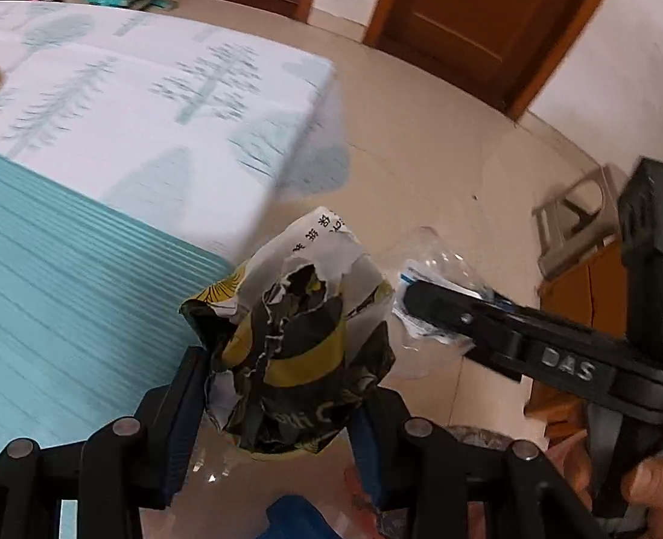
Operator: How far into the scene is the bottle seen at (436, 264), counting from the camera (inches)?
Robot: 7.8
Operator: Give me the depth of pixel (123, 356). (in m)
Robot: 0.174
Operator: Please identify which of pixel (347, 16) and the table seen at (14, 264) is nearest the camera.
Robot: table seen at (14, 264)
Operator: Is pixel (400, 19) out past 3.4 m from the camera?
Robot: Nope.
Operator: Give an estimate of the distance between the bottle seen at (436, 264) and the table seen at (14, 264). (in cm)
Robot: 25.7
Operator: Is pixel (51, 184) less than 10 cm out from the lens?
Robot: Nope.
